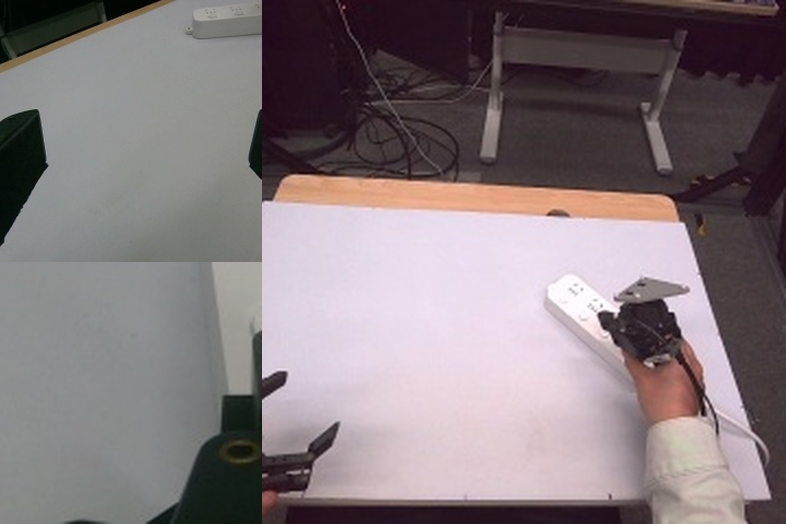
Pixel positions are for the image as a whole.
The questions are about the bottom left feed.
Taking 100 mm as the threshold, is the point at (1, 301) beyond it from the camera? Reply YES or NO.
YES.
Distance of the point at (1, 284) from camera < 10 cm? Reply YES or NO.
NO.
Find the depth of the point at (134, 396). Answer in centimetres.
17.7 cm.
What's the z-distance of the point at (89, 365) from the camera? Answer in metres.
0.183 m.
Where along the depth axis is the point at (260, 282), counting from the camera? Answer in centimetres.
15.3 cm.
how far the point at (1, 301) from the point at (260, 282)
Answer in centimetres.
9.5 cm.
